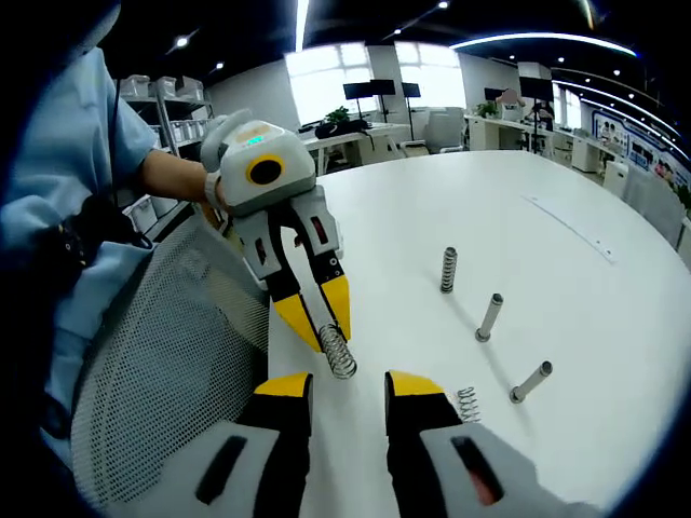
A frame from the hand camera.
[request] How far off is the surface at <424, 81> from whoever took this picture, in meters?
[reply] Somewhere near 3.352 meters.
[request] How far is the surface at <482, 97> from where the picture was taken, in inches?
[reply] Roughly 137.2 inches.
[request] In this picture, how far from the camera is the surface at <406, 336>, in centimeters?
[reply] Roughly 22.8 centimeters.
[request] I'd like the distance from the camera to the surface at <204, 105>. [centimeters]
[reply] I'd say 210.0 centimeters.
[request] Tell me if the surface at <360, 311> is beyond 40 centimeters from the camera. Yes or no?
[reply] No
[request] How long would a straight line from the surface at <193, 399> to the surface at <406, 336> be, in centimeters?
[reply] I get 23.5 centimeters.
